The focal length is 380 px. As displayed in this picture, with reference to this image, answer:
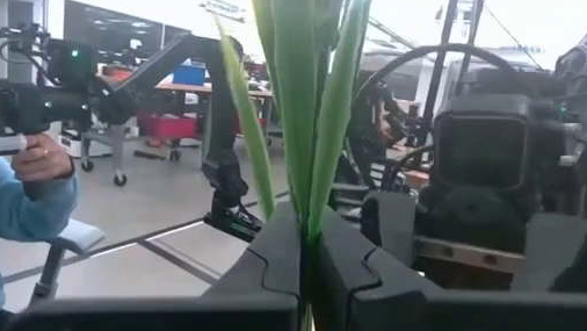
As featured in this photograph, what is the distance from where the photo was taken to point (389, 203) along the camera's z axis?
212 millimetres

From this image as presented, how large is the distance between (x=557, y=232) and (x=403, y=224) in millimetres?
65

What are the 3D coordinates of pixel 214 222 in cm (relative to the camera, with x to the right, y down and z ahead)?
(-18.1, 12.8, 84.3)

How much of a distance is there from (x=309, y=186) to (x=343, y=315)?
0.032 m

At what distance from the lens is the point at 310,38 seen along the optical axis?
3.25 inches

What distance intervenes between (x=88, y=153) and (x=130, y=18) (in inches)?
74.66

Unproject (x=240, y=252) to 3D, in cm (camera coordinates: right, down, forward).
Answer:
(-36.0, 58.7, 253.8)

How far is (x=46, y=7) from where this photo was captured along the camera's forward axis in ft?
13.679

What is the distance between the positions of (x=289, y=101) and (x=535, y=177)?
6.89 inches

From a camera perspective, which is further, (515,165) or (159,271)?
(159,271)

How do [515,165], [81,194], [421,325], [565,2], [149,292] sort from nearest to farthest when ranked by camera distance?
1. [421,325]
2. [515,165]
3. [149,292]
4. [81,194]
5. [565,2]

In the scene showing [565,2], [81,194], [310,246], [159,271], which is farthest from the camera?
[565,2]

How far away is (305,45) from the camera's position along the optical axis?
82 millimetres

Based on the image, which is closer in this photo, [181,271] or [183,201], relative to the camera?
[181,271]

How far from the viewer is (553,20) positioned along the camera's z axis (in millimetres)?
4372

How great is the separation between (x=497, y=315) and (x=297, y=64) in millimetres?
62

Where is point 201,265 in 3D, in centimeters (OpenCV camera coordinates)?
(-56.4, 60.7, 226.9)

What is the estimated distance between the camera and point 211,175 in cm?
83.0

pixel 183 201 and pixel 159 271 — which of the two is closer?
pixel 159 271

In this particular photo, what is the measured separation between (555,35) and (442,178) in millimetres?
5287

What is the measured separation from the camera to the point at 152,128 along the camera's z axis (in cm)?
390.2

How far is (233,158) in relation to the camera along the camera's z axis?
82.6 centimetres

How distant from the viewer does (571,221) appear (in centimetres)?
17.6
